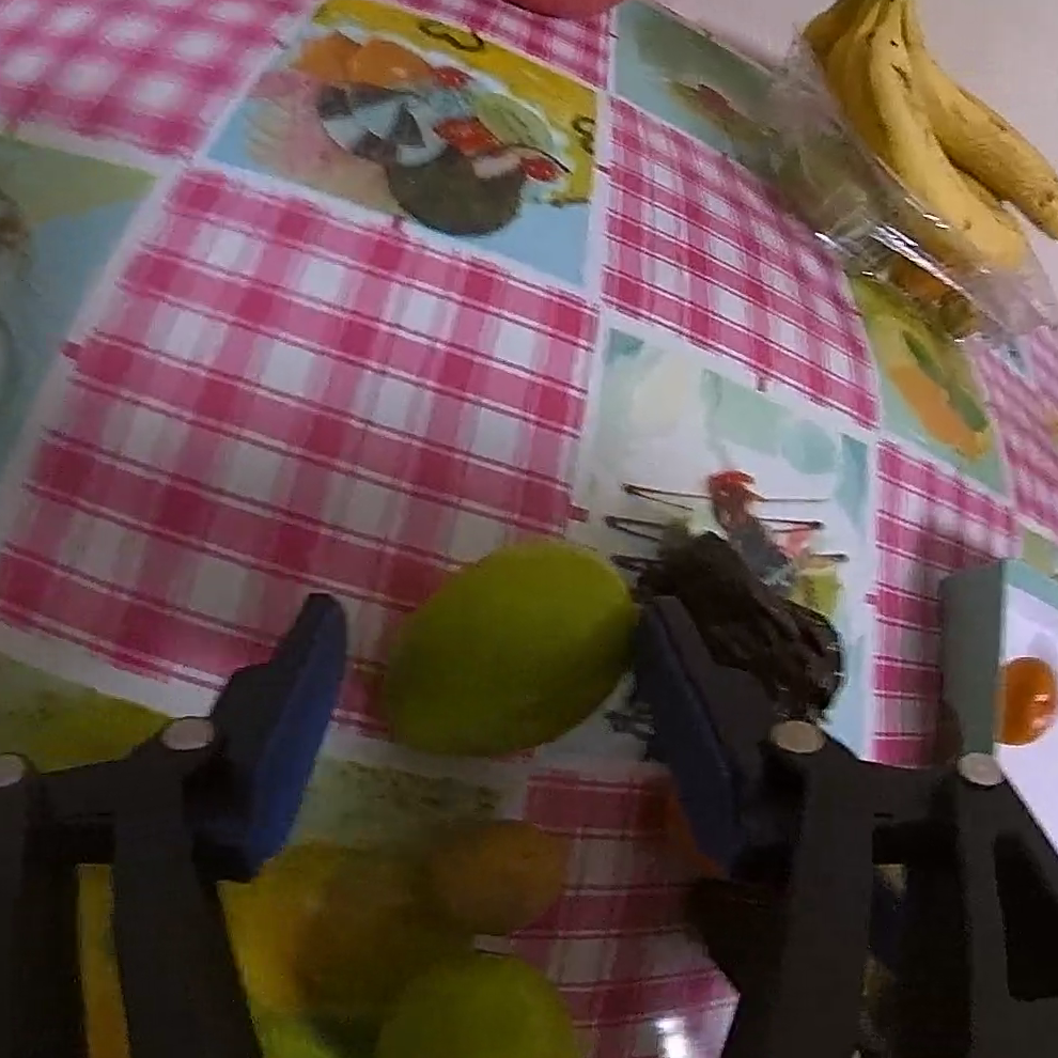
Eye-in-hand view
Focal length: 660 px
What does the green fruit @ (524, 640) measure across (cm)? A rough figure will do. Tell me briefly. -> The green fruit @ (524, 640) is roughly 5 centimetres across.
